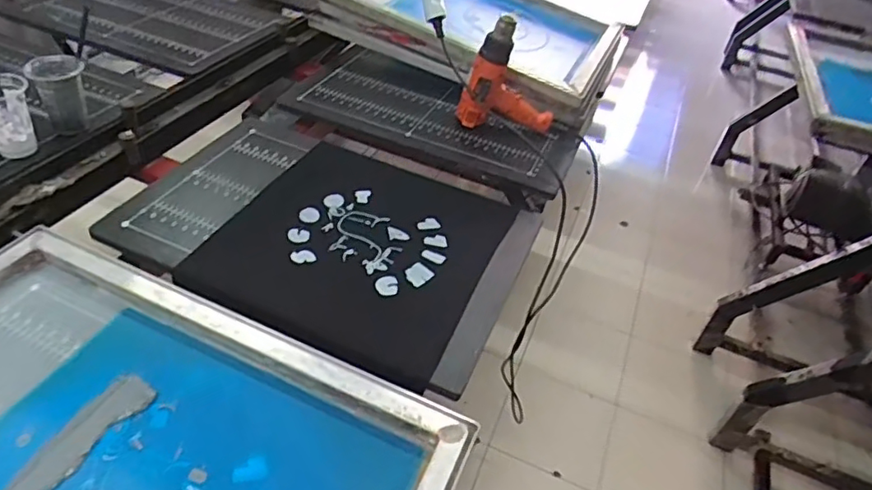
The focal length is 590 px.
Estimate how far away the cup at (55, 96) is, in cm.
106.1
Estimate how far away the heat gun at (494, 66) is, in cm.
118.3
